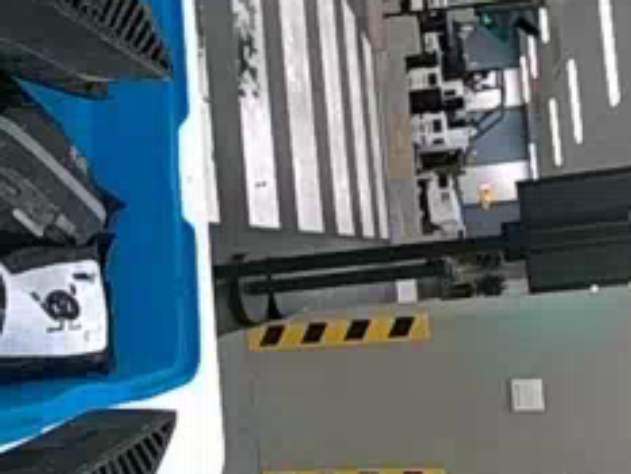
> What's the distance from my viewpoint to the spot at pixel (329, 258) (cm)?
175.4
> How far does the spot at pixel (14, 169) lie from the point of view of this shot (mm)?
354
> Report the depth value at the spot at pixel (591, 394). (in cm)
221.1
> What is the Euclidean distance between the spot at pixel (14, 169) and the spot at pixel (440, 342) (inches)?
86.7
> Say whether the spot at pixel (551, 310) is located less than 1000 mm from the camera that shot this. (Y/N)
N
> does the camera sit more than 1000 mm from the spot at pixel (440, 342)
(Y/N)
Y
